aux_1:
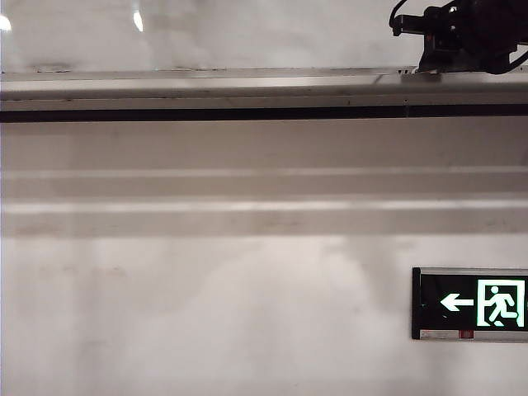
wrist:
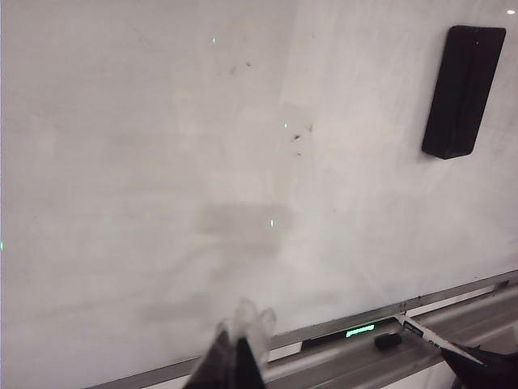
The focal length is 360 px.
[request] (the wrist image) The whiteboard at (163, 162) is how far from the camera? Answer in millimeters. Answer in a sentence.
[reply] The camera is 263 mm from the whiteboard at (163, 162).
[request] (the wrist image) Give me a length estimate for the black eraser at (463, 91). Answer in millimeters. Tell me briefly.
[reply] 123 mm.
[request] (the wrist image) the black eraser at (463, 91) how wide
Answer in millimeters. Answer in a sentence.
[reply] I'd put it at 52 mm.
